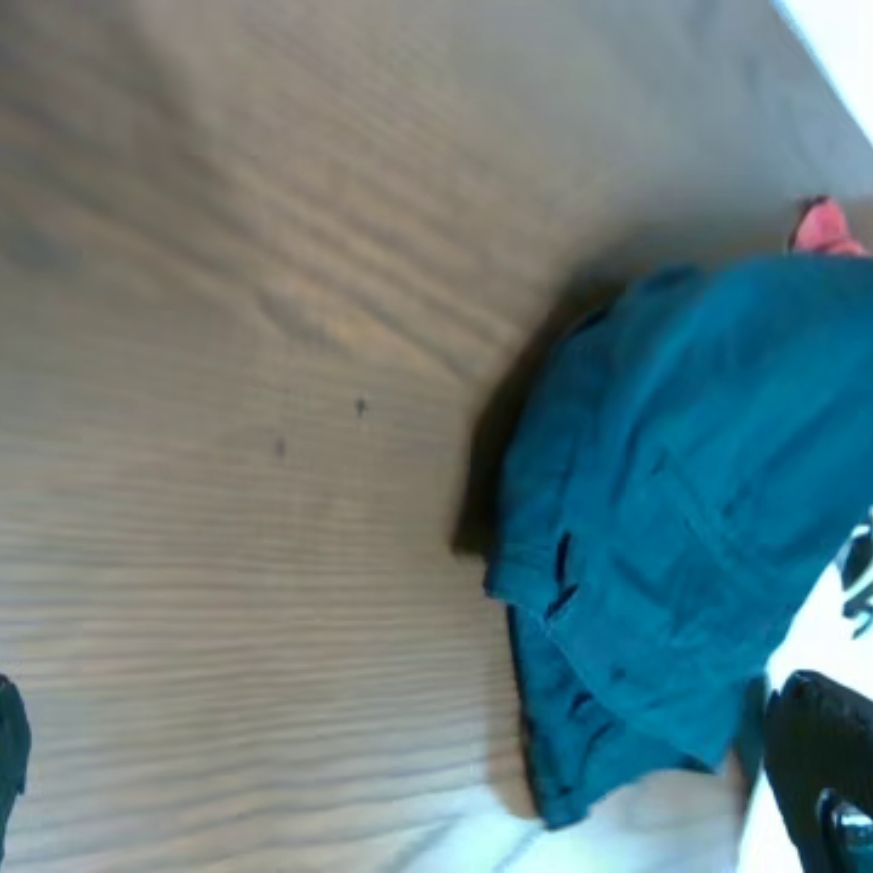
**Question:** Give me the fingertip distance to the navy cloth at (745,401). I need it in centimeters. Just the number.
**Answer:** 31.6

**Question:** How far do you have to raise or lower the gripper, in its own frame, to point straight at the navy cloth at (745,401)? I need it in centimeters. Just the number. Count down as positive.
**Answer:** 7.2

